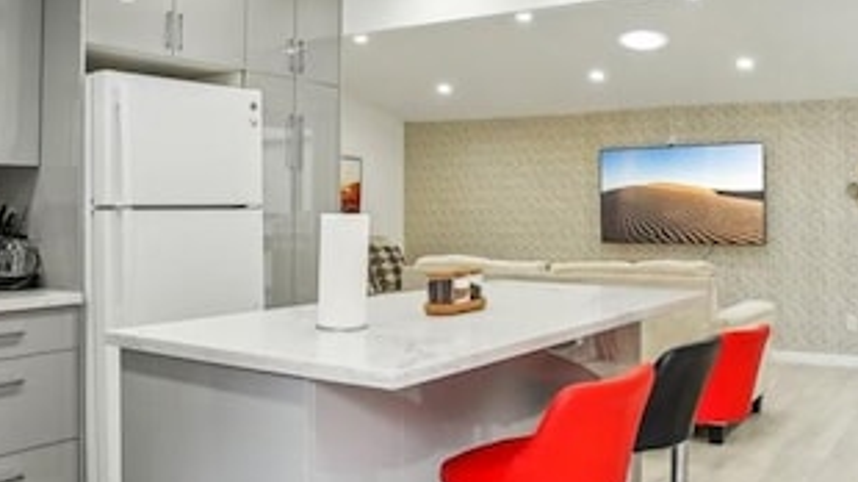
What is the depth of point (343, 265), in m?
2.338
